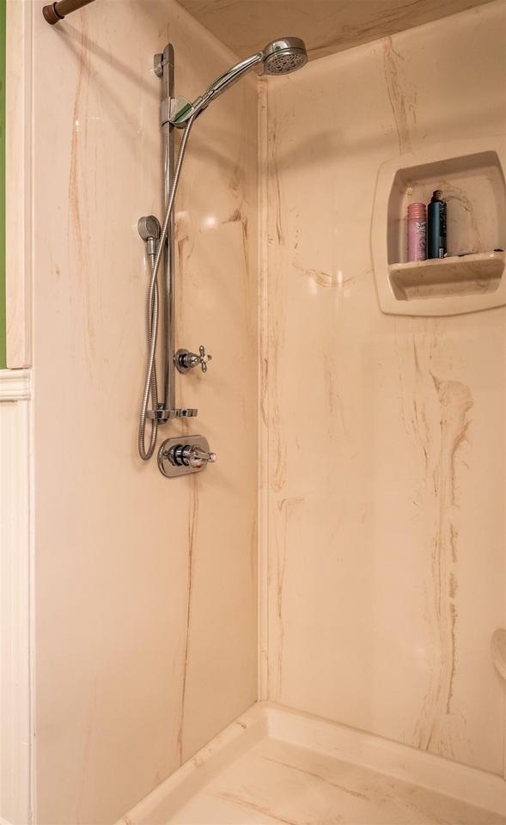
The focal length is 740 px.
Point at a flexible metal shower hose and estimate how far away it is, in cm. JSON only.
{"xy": [154, 314], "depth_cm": 164.3}
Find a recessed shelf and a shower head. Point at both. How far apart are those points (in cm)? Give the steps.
Recessed shelf: pixel (448, 276), depth ~ 185.1 cm
Shower head: pixel (264, 59), depth ~ 155.0 cm
Difference across the image ~ 61.4 cm
Depth difference = 185.1 - 155.0 = 30.1 cm
Straight-line distance = sqrt(difference across the image**2 + depth difference**2) = sqrt(61.4**2 + 30.1**2) = 68.4 cm
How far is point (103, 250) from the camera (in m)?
1.573
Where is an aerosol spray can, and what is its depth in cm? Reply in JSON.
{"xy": [436, 226], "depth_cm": 182.5}
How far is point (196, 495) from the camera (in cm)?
187.6
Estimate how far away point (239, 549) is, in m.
2.051
